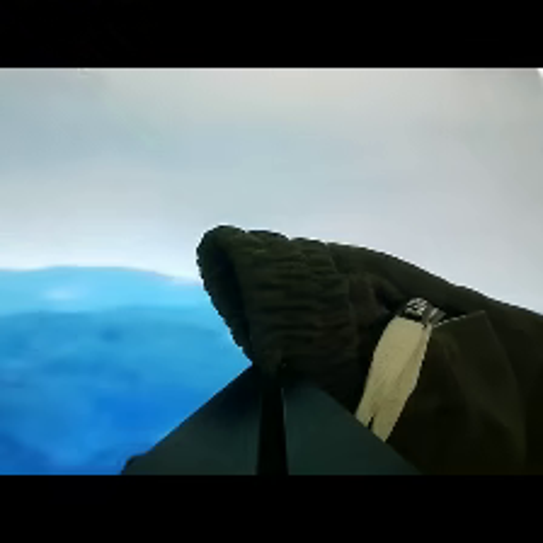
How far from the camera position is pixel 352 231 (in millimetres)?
466

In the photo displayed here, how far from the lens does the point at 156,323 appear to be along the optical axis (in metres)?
0.411

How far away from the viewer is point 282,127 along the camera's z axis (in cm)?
53.2

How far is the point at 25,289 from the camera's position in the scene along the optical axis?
1.369 feet

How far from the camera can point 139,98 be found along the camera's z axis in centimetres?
54.1

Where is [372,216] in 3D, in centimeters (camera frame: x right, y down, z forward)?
(9.7, -5.3, 47.6)

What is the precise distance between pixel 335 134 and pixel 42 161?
0.258 metres

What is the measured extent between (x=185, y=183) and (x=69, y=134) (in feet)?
0.384

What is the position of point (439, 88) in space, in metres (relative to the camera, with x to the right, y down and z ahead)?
(0.185, -0.192, 0.579)

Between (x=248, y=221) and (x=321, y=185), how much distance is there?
7.6 centimetres

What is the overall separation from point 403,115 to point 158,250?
27.6 centimetres

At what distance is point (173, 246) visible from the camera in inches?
17.56

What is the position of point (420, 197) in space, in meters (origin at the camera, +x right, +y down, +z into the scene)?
(0.141, -0.071, 0.492)

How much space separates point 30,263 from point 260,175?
198 millimetres

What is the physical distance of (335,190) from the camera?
0.491 metres

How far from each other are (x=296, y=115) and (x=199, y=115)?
0.090m

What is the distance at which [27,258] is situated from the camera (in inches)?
17.02

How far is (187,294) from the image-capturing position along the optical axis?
42.5 cm
